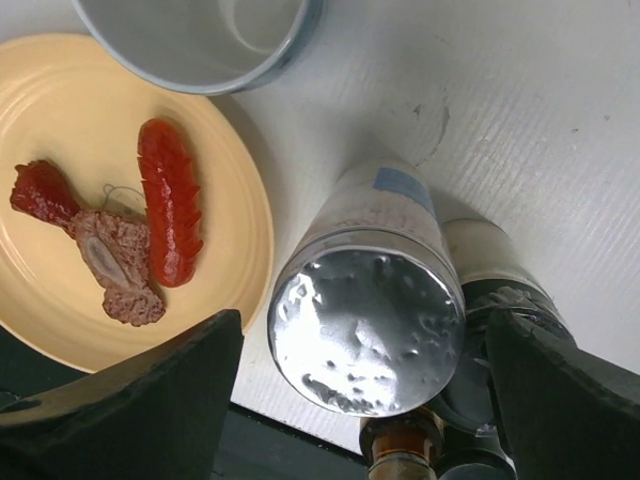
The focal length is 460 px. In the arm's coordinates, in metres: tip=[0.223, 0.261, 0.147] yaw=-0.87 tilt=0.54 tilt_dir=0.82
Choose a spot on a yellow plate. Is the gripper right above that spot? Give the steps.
Yellow plate: at (42, 101)
Where the gripper would land: (364, 315)
Error right in the picture ≈ -0.185 m
Error up in the picture ≈ 0.066 m
Picture right, in the arm's axes = (cos(yaw), sin(yaw)) = (cos(-0.87), sin(-0.87)) = (0.645, -0.764)
Picture up, in the arm's axes = (-sin(yaw), cos(yaw)) = (0.764, 0.645)
Move = error right * picture right + error up * picture up = -0.185 * (0.645, -0.764) + 0.066 * (0.764, 0.645) = (-0.069, 0.184) m
New position = tip + move = (0.223, 0.261) + (-0.069, 0.184) = (0.154, 0.445) m
Length of the move = sqrt((-0.069)^2 + 0.184^2) = 0.197 m
Lined up (within 0.02 m)? 0.197 >= 0.02, so no
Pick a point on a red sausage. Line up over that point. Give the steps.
Red sausage: at (165, 159)
Where the gripper would land: (364, 315)
Error right in the picture ≈ -0.112 m
Error up in the picture ≈ 0.036 m
Picture right, in the arm's axes = (cos(yaw), sin(yaw)) = (cos(-0.87), sin(-0.87)) = (0.645, -0.764)
Picture up, in the arm's axes = (-sin(yaw), cos(yaw)) = (0.764, 0.645)
Move = error right * picture right + error up * picture up = -0.112 * (0.645, -0.764) + 0.036 * (0.764, 0.645) = (-0.045, 0.109) m
New position = tip + move = (0.223, 0.261) + (-0.045, 0.109) = (0.178, 0.370) m
Length of the move = sqrt((-0.045)^2 + 0.109^2) = 0.118 m
Lined up before the move (within 0.02 m)? 0.118 >= 0.02, so no
